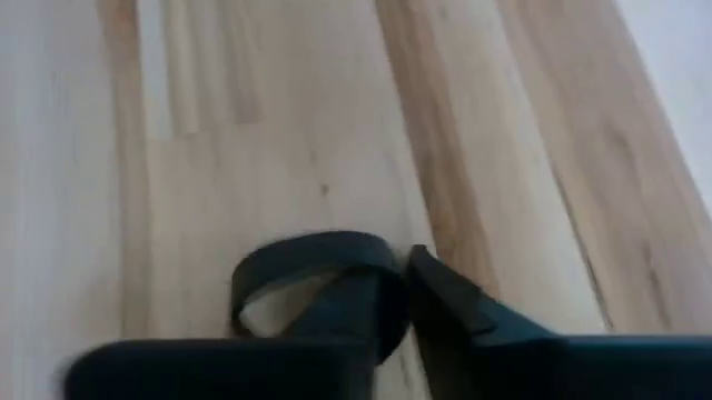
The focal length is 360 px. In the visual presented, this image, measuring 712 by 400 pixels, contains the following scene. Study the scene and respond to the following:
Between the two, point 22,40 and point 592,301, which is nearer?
point 592,301

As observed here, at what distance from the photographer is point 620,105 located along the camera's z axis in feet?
0.396

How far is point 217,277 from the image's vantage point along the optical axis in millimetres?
110

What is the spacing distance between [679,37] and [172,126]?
0.585ft

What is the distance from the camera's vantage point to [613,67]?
124 millimetres

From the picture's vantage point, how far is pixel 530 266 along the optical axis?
0.360 feet

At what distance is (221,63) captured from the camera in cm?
12.6

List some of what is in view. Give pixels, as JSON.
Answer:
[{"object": "small black rubber band", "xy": [292, 267]}]

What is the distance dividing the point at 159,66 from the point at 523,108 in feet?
0.416

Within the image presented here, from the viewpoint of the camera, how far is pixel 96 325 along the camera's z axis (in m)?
0.108

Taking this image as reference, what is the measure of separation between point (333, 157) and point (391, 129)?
0.021 metres

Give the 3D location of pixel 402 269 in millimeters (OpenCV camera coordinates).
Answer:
(12, 21, 109)

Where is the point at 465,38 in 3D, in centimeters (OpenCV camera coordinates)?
(3.7, -5.7, 12.7)

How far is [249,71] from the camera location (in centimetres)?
12.5

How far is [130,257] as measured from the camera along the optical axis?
0.368ft

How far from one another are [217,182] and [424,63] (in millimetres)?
81
